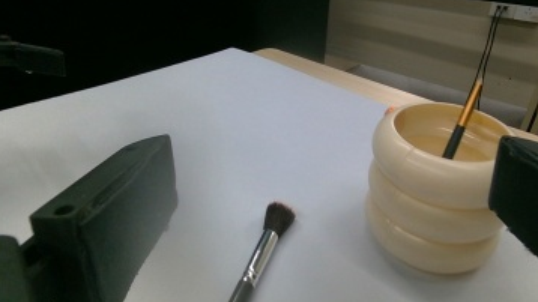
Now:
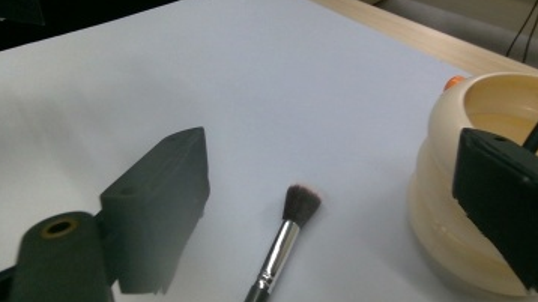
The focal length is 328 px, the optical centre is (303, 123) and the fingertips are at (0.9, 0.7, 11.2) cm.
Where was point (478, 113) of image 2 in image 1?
[412, 136]
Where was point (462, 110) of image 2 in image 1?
[395, 132]
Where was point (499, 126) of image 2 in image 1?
[428, 145]
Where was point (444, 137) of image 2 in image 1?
[385, 152]
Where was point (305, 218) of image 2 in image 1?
[282, 229]
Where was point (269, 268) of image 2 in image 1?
[253, 266]
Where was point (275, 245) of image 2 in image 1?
[258, 249]
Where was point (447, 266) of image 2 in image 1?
[398, 256]
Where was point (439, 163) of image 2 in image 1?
[382, 170]
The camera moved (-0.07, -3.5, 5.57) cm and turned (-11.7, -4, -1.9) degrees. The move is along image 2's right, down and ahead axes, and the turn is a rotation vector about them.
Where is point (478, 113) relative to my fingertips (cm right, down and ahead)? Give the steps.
Same point in image 1: (412, 136)
Lens distortion: small
Corrected for the turn = (412, 136) rotated by (11.7, 4, 1.9) degrees = (440, 72)
Disparity in y = 72 - 113 = -41 px
Pixels from centre = 72 - 123 = -51 px
Depth = (focal length * move down - pixels from centre * move ahead) / disparity = (328 * (-3.5) - (-51) * 5.57) / (-41) = (-1148 - (-284.07)) / (-41) = -863.93 / (-41) = 21.1 cm
Right of the camera ~ 11.4 cm
Down from the camera ~ -0.7 cm
From the fingertips = (right, down, depth) - fingertips = (11.4, -0.7, 21.1) - (0.9, 0.7, 11.2) = (10.5, -1.4, 9.9) cm
Between the fingers? no
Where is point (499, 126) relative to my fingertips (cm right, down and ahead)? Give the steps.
Same point in image 1: (428, 145)
Lens distortion: small
Corrected for the turn = (428, 145) rotated by (11.7, 4, 1.9) degrees = (456, 82)
Disparity in y = 82 - 126 = -44 px
Pixels from centre = 82 - 123 = -41 px
Depth = (focal length * move down - pixels from centre * move ahead) / disparity = (328 * (-3.5) - (-41) * 5.57) / (-44) = (-1148 - (-228.37)) / (-44) = -919.63 / (-44) = 20.9 cm
Right of the camera ~ 12.6 cm
Down from the camera ~ 0.2 cm
From the fingertips = (right, down, depth) - fingertips = (12.6, 0.2, 20.9) - (0.9, 0.7, 11.2) = (11.7, -0.5, 9.7) cm
Between the fingers? no
